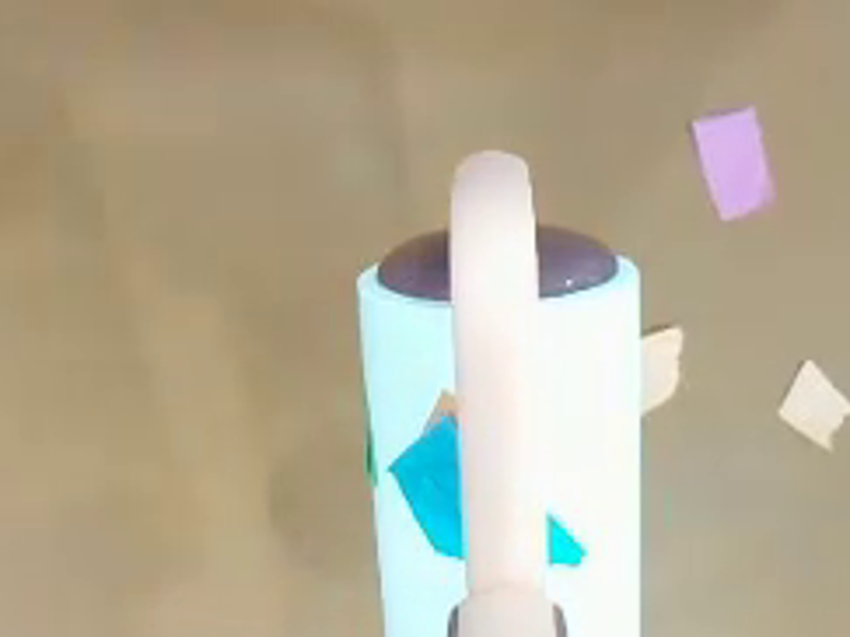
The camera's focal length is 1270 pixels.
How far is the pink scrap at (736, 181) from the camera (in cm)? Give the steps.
True size ≈ 3.1 cm
Edge pixels: (723, 112), (744, 219)
Size in pixels = √((744 − 723)² + (219 − 112)²) = 109 px
Depth = focal length × true size ÷ size in pixels = 1270 × 3.1 ÷ 109 = 36.1 cm
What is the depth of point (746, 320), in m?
0.366
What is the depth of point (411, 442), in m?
0.186
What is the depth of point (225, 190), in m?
0.277
